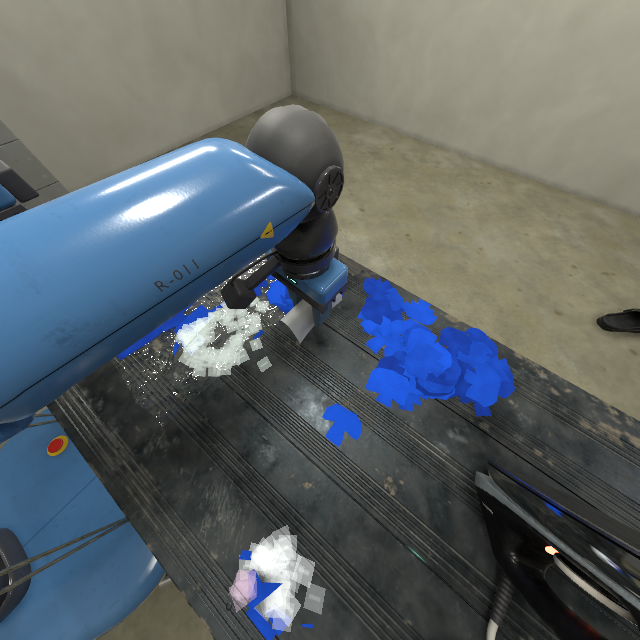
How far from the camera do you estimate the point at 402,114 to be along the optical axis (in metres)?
1.972

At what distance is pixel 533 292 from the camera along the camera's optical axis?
123.7 cm

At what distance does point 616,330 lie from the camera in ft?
3.651

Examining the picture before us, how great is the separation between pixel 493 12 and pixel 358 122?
1.032 m

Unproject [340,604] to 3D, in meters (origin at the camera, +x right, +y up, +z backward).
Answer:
(0.023, -0.321, -0.262)

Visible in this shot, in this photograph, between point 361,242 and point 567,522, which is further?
point 361,242

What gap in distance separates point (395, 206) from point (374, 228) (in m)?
0.278

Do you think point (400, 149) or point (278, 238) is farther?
point (400, 149)

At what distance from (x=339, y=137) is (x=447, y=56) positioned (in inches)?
33.54

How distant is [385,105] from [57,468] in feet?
9.551

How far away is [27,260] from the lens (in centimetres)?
9.0

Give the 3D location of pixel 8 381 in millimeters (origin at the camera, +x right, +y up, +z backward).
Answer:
(-124, -25, -93)

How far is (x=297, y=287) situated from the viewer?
0.289 meters

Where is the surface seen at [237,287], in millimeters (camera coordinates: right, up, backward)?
(-81, 32, -227)

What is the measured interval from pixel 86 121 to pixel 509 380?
7.966ft

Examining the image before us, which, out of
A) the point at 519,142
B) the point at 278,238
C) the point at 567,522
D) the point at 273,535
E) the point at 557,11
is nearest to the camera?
the point at 278,238

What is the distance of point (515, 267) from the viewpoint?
132.1cm

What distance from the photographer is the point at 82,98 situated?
1.366m

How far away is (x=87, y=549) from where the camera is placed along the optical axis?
51.9 centimetres

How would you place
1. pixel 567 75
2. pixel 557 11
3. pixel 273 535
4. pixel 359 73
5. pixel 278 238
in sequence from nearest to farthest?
1. pixel 278 238
2. pixel 273 535
3. pixel 557 11
4. pixel 567 75
5. pixel 359 73

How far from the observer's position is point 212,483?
1.028ft

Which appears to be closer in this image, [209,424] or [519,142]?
[209,424]

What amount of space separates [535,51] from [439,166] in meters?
0.679
